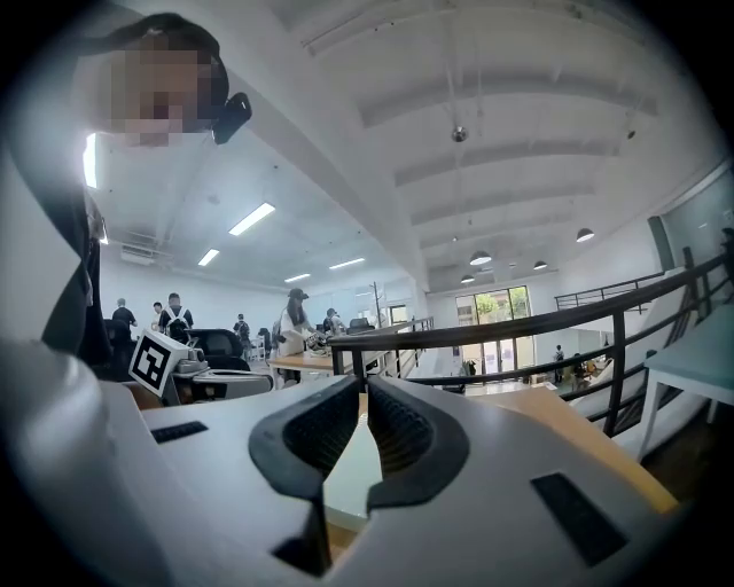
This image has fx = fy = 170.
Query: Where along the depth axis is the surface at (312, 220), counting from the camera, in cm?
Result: 427.9 centimeters.
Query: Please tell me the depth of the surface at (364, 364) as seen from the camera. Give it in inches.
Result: 36.8 inches.
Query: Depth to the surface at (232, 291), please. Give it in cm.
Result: 549.3 centimeters.
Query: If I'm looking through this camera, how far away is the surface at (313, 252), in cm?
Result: 620.9 centimeters.
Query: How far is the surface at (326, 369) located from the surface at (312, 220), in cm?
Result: 400.5 centimeters.
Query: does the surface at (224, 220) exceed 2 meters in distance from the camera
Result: Yes.
